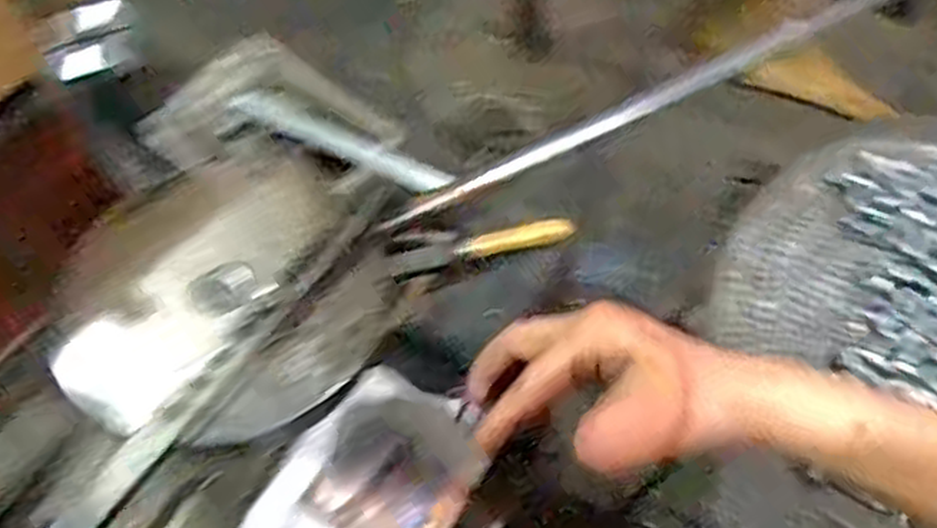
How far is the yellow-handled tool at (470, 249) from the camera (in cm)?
64.7
